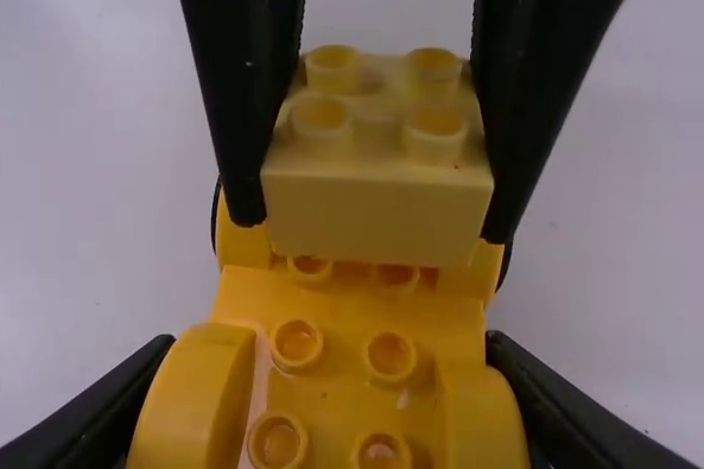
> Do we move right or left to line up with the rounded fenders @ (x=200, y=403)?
The rounded fenders @ (x=200, y=403)? left.
